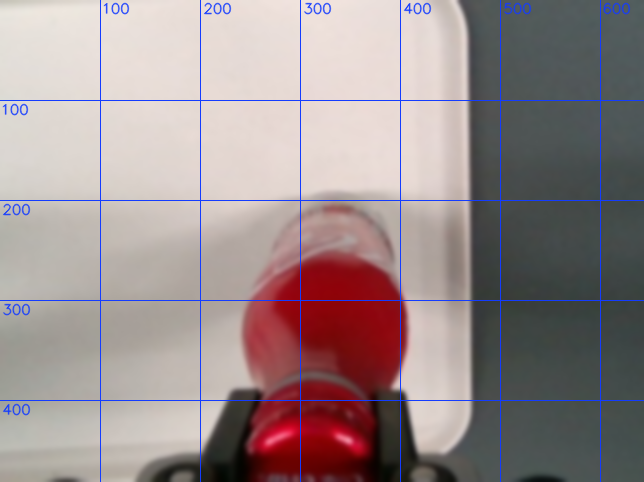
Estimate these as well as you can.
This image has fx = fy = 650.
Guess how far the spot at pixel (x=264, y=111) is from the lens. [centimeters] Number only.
31.6
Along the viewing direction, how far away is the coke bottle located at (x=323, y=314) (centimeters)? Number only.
18.0
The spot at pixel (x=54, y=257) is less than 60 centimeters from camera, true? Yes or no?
yes
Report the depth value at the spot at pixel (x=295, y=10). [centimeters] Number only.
30.2
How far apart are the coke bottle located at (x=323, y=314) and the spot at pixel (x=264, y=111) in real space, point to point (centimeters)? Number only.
16.3
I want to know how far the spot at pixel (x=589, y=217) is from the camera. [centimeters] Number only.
33.5
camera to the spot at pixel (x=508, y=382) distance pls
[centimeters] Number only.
36.6
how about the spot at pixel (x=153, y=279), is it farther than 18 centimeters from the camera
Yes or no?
yes
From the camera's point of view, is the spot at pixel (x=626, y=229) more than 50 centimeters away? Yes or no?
no
